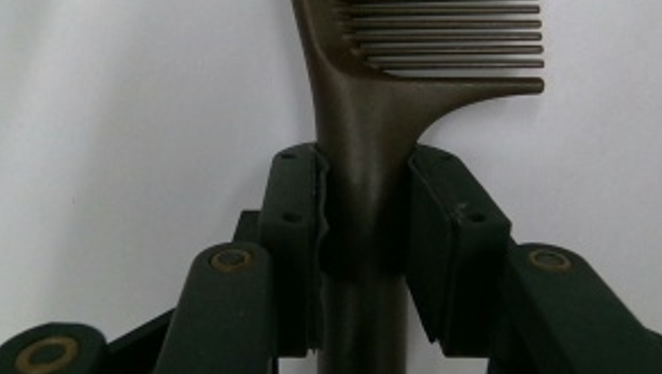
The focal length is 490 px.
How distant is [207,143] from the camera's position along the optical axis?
0.350 feet

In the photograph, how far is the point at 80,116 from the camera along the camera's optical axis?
0.106 metres

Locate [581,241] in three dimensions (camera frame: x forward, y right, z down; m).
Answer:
(0.107, 0.055, 0.012)

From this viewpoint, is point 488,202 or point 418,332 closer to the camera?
point 488,202

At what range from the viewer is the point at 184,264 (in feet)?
0.363

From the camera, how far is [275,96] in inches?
4.12

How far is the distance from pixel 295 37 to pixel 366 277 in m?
0.052

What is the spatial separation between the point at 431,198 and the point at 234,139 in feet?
0.156

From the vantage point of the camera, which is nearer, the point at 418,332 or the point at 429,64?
the point at 429,64

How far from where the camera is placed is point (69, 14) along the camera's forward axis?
4.07 inches

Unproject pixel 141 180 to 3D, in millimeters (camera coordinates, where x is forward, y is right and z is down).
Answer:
(108, -42, -2)

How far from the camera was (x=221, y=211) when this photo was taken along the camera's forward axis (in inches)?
4.27

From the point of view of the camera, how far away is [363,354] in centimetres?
9.0

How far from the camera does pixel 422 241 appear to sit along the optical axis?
3.27 inches

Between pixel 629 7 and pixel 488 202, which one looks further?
pixel 629 7

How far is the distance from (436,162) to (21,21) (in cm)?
9.2

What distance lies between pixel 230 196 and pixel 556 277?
68mm

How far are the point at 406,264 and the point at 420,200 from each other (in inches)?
0.53

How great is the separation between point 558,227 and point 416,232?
4.1 cm

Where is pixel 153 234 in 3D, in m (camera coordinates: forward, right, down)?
(0.110, -0.040, 0.011)

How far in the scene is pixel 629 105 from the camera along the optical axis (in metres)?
0.103
